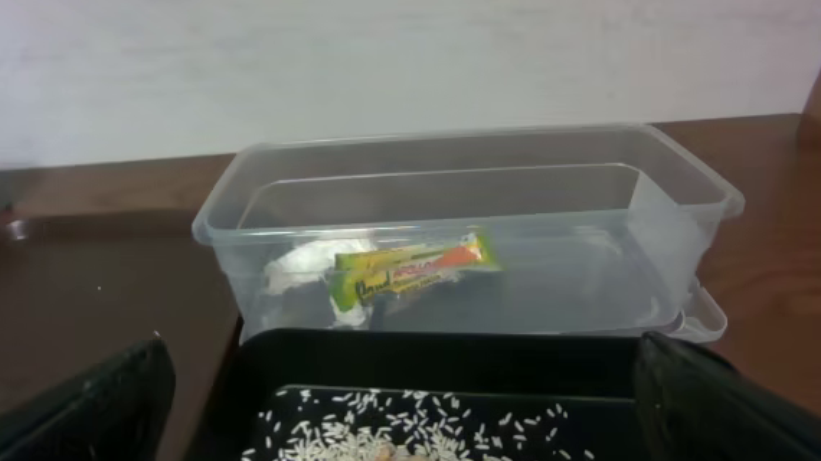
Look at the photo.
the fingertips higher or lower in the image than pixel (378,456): higher
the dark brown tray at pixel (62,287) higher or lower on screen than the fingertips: higher
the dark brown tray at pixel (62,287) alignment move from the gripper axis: left 27.9 centimeters and down 15.2 centimeters
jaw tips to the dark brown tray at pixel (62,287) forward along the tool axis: 25.1 centimeters
